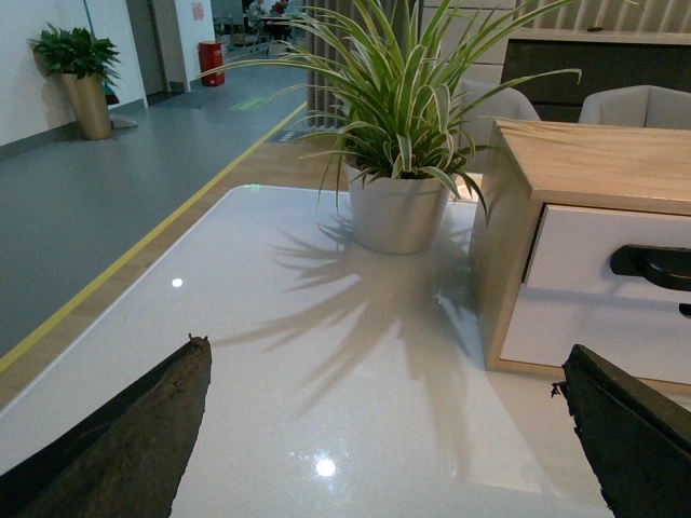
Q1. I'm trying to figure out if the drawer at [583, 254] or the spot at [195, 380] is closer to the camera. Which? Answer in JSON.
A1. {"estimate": "spot at [195, 380]"}

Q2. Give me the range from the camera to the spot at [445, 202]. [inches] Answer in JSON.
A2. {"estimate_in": 25.1}

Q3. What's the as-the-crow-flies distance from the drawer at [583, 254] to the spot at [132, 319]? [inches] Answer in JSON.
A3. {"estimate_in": 19.4}

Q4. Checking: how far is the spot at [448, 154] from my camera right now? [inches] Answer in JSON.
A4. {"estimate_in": 21.9}

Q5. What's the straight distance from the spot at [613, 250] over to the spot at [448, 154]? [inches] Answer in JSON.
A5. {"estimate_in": 10.1}

